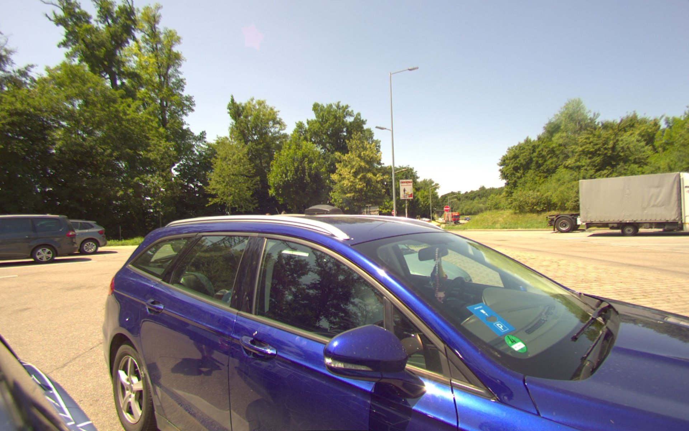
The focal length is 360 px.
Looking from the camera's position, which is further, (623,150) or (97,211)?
(623,150)

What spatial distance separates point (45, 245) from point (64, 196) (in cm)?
1383

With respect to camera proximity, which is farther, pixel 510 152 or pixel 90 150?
pixel 510 152

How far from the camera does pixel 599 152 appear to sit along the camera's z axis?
34802 millimetres

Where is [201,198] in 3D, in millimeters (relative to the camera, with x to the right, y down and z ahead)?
(-14769, -1648, 38444)

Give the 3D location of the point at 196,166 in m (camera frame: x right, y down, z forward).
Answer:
(-15.45, -5.04, 38.65)

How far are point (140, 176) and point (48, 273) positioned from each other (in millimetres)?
17597

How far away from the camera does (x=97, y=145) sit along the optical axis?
89.5 feet

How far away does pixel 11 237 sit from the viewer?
12100mm

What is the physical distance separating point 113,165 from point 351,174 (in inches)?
745

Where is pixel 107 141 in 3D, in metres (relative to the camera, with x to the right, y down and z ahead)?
(-19.41, -5.93, 29.93)

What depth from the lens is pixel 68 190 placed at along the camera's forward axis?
25784 millimetres

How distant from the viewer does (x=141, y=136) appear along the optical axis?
29.6 metres

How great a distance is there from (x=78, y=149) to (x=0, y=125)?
12.8 ft

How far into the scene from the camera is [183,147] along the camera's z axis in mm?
39224

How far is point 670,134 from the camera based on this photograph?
36025 mm

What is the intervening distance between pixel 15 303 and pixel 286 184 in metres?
28.2

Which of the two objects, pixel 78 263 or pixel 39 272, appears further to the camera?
pixel 78 263

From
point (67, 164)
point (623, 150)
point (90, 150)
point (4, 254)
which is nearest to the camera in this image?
point (4, 254)

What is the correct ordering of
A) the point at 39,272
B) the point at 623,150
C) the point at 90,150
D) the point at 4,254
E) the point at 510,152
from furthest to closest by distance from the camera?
the point at 510,152, the point at 623,150, the point at 90,150, the point at 4,254, the point at 39,272

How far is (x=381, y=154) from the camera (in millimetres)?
24210

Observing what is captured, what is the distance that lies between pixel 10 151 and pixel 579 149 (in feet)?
156

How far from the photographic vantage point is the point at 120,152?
25456 mm
